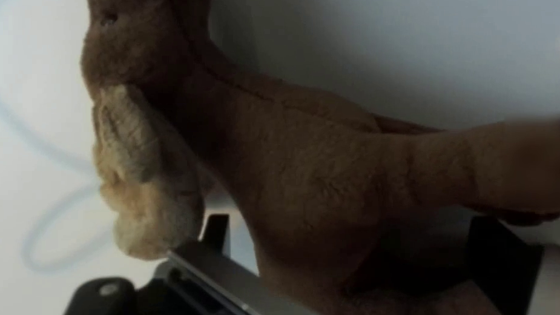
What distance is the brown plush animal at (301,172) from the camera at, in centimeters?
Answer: 13.7 cm.
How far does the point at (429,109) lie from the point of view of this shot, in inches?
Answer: The camera is 7.0 in from the point at (429,109).
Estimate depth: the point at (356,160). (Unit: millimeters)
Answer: I'd say 133 mm.
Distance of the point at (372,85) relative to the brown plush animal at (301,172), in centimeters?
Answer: Around 6.1 cm, point to point.
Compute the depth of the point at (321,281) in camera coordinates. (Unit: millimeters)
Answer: About 151 mm from the camera.
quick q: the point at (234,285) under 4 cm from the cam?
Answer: no
